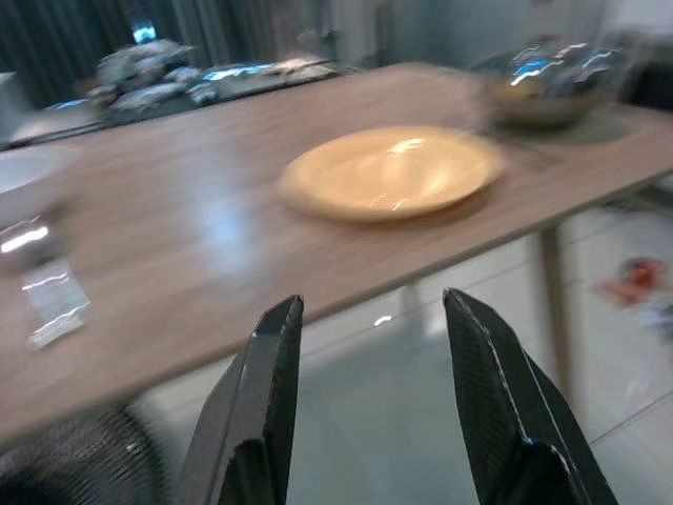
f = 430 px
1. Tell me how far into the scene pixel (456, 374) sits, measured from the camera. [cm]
Depth: 9.9 cm.
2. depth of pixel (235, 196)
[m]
It's about 0.438 m away.
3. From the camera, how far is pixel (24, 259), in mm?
About 356 mm.
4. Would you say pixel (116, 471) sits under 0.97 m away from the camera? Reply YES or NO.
YES.
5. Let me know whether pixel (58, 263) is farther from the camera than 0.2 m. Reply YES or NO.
YES.
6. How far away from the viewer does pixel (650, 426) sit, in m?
Roughly 0.887 m from the viewpoint.
